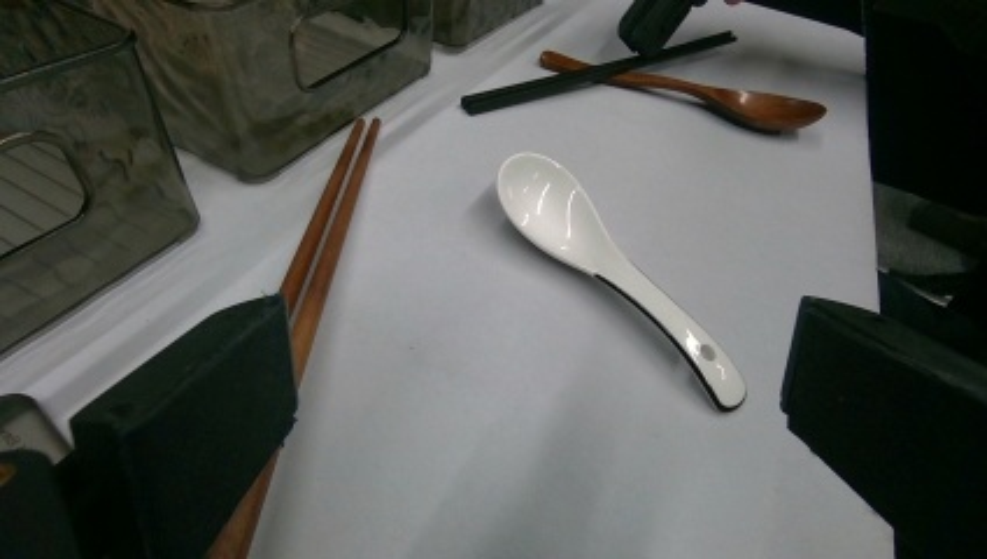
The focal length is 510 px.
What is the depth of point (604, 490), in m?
0.155
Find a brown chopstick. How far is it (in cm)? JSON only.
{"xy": [245, 529], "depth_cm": 11.8}
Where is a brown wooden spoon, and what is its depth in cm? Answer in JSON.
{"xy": [762, 110], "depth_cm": 31.3}
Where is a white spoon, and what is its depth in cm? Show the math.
Location: (545, 203)
Edges: (505, 163), (742, 400)
Span in the image = √((742 - 505)² + (400 - 163)²) = 335 px
Actual span ≈ 13.3 cm
Depth = focal length · actual span / span in the image = 510 · 13.3 / 335 = 20.2 cm
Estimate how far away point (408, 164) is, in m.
0.252
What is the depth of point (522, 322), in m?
0.195
